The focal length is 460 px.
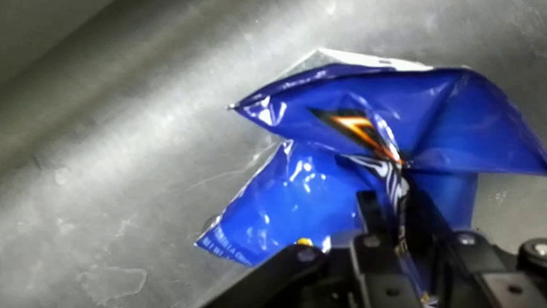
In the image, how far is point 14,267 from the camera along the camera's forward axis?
25.2 centimetres

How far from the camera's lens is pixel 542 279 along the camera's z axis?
0.10 m

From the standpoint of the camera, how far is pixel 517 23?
8.14 inches

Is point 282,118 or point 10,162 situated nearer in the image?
point 282,118

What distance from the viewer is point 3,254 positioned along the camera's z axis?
0.25m

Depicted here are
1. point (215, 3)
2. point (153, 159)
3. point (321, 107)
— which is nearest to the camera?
point (321, 107)

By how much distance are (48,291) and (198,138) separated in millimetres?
119

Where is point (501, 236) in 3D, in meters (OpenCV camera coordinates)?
(0.120, 0.044, 0.233)

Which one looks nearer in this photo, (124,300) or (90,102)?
(90,102)

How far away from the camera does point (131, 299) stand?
256 millimetres

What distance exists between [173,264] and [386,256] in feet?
0.54

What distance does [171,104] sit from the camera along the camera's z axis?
229 mm

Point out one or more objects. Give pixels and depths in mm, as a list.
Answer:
- blue packet (305,195): 174 mm

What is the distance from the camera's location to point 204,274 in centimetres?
25.1

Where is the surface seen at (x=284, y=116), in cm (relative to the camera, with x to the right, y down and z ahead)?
(0.4, -1.3, 16.1)

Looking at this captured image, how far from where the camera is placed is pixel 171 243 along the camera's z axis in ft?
0.81

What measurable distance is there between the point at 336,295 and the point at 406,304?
3.0cm

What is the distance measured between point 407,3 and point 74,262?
0.21 m
